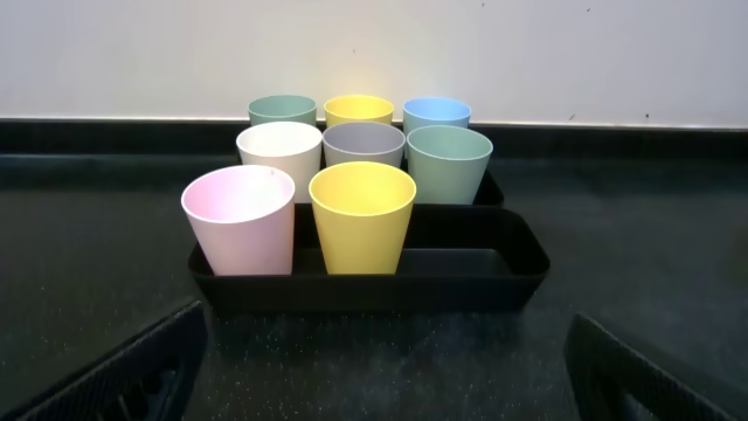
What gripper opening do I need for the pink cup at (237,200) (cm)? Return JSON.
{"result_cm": 6.7}
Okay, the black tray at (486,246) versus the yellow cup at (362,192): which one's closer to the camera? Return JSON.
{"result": "yellow cup"}
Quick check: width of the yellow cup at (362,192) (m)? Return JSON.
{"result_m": 0.067}
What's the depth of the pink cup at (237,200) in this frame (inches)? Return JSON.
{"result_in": 11.7}
